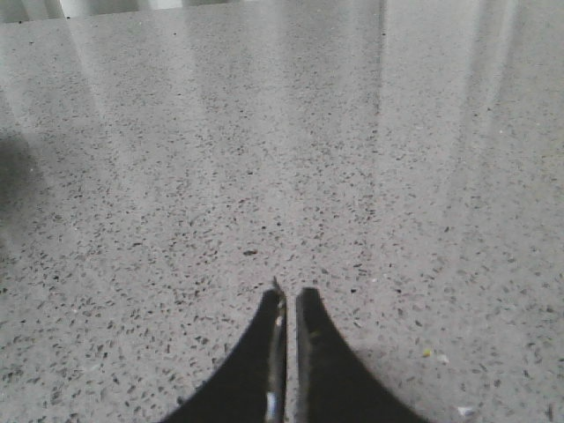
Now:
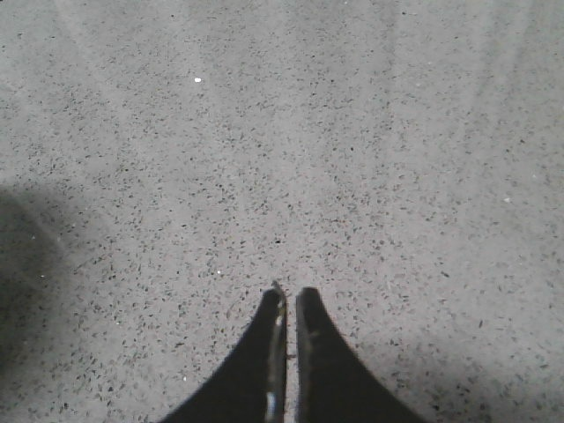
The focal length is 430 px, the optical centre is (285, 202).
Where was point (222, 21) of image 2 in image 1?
[219, 37]
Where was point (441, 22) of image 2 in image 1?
[418, 40]
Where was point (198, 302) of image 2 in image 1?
[162, 215]
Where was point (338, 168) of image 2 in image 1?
[315, 126]
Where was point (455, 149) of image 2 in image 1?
[426, 115]
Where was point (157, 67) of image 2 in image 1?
[154, 63]
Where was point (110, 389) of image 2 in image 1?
[55, 278]
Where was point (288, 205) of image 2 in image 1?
[263, 150]
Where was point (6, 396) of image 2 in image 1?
out of view
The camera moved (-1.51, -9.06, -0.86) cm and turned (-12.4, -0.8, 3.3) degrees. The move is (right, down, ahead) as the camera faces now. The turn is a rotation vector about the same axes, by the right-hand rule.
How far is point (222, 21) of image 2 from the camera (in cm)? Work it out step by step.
Same point in image 1: (219, 37)
Lens distortion: small
Without the rotation = (219, 37) rotated by (12.4, 0.8, -3.3) degrees = (204, -76)
Parallax in y = -76 - 21 = -97 px
Pixels from centre = -76 - 202 = -278 px
Depth = (focal length * move down - pixels from centre * move ahead) / parallax = (430 * (-9.06) - (-278) * (-0.86)) / (-97) = (-3895.8 - 239.08) / (-97) = -4134.88 / (-97) = 42.6 cm
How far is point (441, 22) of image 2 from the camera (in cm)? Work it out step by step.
Same point in image 1: (418, 40)
Lens distortion: small
Without the rotation = (418, 40) rotated by (12.4, 0.8, -3.3) degrees = (427, -88)
Parallax in y = -88 - 22 = -110 px
Pixels from centre = -88 - 202 = -290 px
Depth = (focal length * move down - pixels from centre * move ahead) / parallax = (430 * (-9.06) - (-290) * (-0.86)) / (-110) = (-3895.8 - 249.4) / (-110) = -4145.2 / (-110) = 37.7 cm
